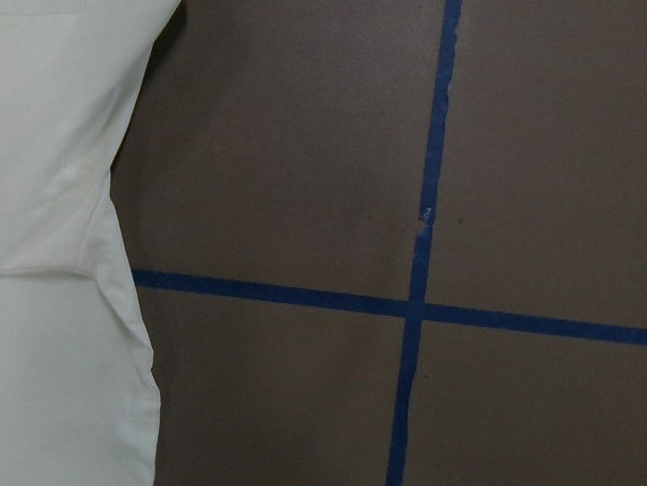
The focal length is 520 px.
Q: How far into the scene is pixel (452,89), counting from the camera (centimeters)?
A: Looks like 32.2 cm.
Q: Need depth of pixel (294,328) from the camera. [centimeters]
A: I'd say 31.0 cm.
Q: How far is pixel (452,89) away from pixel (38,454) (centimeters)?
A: About 32.4 cm.
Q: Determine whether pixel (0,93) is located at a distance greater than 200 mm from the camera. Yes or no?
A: yes
